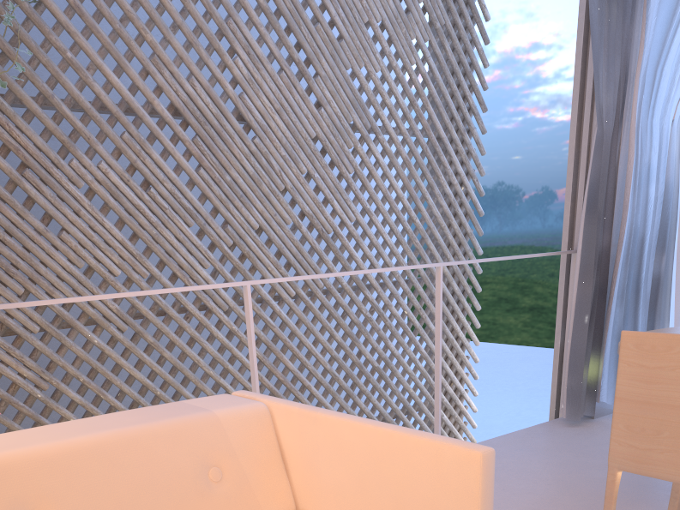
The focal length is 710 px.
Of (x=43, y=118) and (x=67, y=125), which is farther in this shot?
(x=67, y=125)

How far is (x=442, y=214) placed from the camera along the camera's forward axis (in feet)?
15.5

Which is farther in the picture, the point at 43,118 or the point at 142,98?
the point at 142,98

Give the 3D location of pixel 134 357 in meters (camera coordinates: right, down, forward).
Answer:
(-1.26, 0.59, 4.38)

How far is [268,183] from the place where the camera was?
3.60m

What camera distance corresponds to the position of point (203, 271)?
330 centimetres

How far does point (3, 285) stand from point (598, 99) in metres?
2.06

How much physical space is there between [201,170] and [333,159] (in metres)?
0.81

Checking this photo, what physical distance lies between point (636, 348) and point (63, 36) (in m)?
3.89

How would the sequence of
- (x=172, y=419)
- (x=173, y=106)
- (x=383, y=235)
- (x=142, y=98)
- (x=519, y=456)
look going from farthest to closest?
(x=142, y=98) > (x=383, y=235) > (x=173, y=106) > (x=519, y=456) > (x=172, y=419)

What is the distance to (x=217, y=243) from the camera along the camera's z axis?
11.1ft

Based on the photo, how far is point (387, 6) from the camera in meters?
4.18

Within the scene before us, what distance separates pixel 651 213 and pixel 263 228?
1.88 metres

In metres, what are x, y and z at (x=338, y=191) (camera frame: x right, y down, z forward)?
(-0.01, -0.29, 3.93)

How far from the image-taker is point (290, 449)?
0.96m

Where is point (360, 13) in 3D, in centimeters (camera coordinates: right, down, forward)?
(9, -106, 405)

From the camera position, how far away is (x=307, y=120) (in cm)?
379

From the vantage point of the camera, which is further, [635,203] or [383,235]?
[383,235]

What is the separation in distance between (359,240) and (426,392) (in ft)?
3.49

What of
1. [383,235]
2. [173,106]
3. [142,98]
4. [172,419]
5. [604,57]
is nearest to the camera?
[172,419]

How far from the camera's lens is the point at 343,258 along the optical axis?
393 centimetres

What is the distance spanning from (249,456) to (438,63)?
3895 mm

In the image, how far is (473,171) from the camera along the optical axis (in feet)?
15.5
